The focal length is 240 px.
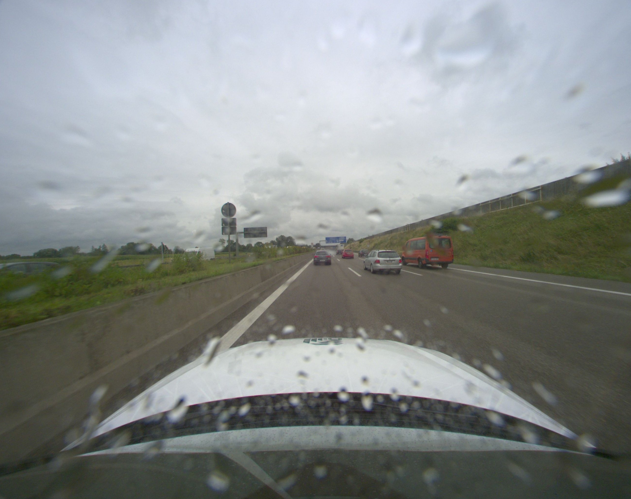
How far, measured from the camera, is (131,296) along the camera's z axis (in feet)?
11.0

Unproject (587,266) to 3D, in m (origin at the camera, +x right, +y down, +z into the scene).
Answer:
(16.74, 1.03, 14.29)

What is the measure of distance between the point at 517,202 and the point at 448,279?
28644 mm

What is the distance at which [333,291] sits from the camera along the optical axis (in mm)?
8589

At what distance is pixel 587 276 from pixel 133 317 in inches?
700

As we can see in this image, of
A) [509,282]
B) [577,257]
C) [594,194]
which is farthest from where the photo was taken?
[594,194]

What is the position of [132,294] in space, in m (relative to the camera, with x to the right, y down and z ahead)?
(-2.57, 0.63, 3.37)

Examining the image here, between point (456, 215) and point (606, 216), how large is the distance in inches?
1121

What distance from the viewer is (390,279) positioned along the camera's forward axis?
11561 millimetres

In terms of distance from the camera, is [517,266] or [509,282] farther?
[517,266]

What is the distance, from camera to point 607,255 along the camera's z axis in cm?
1412

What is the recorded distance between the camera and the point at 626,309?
5474mm

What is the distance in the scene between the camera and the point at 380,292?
8.21 metres

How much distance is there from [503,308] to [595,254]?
1613 centimetres

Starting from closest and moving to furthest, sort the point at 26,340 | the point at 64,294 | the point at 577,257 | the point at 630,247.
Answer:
the point at 26,340, the point at 64,294, the point at 630,247, the point at 577,257

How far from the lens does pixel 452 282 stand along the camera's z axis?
10378 mm

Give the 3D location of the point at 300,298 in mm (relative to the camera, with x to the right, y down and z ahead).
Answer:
(-463, 1489, 7251)

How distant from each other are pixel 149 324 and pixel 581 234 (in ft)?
84.3

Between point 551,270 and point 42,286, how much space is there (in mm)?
20515

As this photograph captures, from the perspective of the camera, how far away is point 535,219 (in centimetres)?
2342

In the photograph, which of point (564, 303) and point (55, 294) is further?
point (564, 303)

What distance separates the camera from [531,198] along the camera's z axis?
2821 centimetres

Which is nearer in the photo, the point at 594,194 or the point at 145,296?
the point at 145,296
